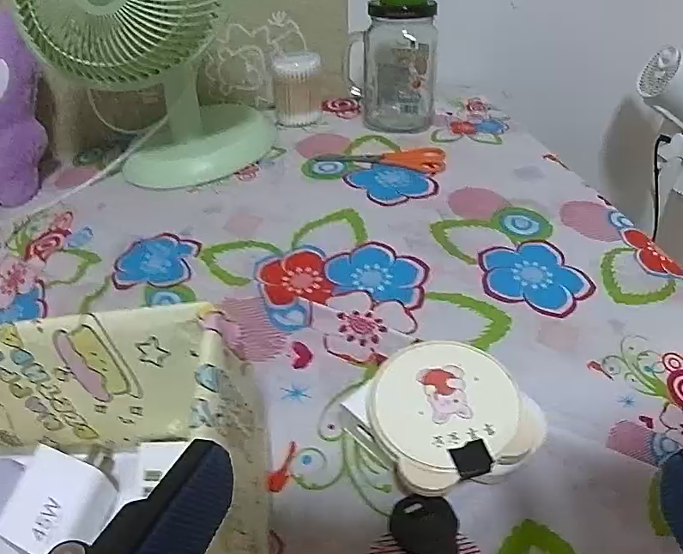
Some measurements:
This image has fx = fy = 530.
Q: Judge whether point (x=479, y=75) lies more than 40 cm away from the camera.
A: yes
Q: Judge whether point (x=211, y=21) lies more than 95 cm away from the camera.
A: no
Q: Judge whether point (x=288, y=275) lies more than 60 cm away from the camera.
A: no
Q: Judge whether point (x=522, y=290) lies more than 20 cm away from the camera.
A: yes
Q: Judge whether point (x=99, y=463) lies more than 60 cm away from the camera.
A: no
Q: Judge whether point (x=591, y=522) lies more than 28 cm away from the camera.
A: no
